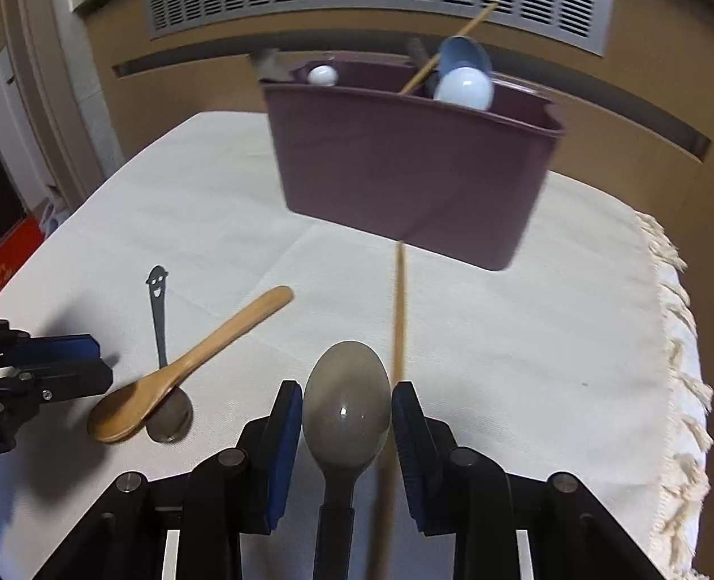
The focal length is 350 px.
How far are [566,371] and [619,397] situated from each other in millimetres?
40

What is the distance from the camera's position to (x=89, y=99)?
44.6cm

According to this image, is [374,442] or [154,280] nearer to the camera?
[374,442]

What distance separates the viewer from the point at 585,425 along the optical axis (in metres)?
0.14

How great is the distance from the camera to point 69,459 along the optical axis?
5.06 inches

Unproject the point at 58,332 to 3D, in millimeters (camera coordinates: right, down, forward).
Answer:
(-221, 29, 186)

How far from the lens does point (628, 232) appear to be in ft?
0.82

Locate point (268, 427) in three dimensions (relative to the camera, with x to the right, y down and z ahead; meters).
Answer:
(-0.024, 0.038, 0.089)

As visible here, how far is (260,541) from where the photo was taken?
0.381 feet

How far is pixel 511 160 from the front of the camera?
16.0 cm

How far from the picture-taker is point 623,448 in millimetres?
131

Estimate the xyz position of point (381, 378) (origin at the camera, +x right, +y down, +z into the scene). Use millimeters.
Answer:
(9, 32, 123)

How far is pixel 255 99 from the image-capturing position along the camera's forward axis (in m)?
0.40

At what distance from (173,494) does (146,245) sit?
0.769 ft

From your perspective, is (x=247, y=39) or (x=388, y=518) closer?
(x=388, y=518)

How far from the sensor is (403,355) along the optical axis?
0.18m

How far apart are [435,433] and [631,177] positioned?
1.199ft

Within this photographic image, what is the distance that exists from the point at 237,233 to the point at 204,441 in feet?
0.51

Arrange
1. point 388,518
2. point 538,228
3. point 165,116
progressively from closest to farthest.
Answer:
point 388,518 < point 538,228 < point 165,116

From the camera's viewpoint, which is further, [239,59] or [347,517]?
[239,59]

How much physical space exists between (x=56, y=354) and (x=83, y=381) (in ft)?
0.12

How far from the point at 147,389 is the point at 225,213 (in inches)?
6.19

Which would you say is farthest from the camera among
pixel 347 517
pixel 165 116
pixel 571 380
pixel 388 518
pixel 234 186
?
pixel 165 116
